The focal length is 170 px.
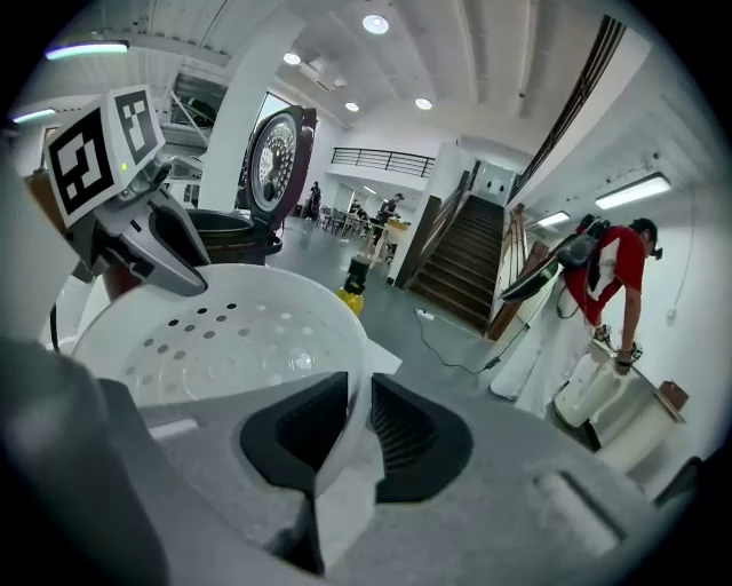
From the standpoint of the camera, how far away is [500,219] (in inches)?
139.19

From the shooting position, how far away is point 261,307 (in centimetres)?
17.1

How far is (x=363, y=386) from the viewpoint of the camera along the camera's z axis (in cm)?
10.4

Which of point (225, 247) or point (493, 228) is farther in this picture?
point (493, 228)

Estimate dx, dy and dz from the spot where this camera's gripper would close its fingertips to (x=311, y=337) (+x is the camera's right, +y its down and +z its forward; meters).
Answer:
(-0.040, -0.007, 0.047)

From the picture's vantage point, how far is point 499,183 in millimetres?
4167

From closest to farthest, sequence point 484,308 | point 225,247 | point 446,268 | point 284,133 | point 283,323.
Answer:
point 283,323, point 225,247, point 284,133, point 484,308, point 446,268

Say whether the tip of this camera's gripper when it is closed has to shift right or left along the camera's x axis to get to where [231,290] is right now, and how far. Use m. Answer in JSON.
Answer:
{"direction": "left", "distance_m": 0.136}

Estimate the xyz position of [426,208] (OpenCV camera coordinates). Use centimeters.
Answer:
(78.6, -96.2, 194.6)

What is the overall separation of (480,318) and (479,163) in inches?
204.97

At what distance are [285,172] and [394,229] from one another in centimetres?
217.3

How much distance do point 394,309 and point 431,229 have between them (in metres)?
1.173

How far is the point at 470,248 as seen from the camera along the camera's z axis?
2.840 metres

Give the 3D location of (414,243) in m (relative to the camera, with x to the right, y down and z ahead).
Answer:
(0.674, -0.565, 2.128)

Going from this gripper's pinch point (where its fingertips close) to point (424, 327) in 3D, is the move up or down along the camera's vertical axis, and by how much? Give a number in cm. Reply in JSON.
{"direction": "down", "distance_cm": 34.6}

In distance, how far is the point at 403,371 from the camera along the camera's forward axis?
1049mm

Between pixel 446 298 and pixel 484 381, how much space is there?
50.41 inches

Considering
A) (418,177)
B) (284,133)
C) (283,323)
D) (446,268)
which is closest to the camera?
(283,323)

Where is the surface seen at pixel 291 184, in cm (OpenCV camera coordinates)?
(-13.6, -19.7, 29.1)

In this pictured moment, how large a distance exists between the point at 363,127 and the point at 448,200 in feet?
17.294

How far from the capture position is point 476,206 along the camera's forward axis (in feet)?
12.817

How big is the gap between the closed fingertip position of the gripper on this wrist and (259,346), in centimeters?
10.7

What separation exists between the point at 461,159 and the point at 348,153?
4.807 meters

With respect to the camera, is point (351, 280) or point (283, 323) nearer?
point (283, 323)

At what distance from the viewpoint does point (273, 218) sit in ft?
1.122

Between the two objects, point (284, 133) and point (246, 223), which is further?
point (246, 223)

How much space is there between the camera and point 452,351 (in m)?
1.377
